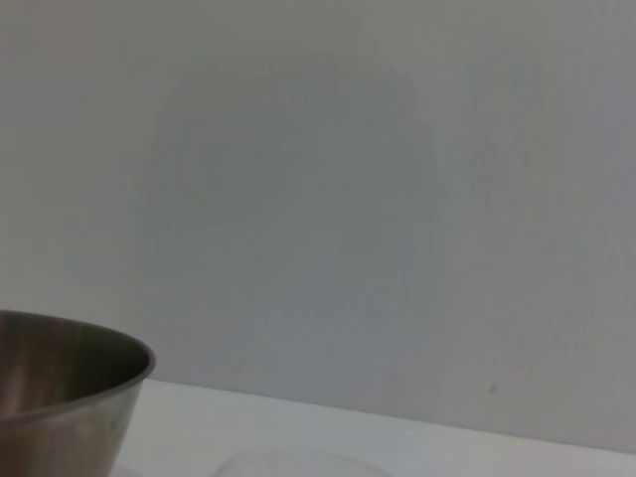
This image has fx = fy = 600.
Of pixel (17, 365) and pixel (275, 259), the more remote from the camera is pixel (275, 259).
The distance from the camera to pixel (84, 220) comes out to 567 millimetres.
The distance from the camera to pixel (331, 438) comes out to 481 millimetres.
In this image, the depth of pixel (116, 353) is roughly 321 millimetres.
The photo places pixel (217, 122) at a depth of 526 millimetres.
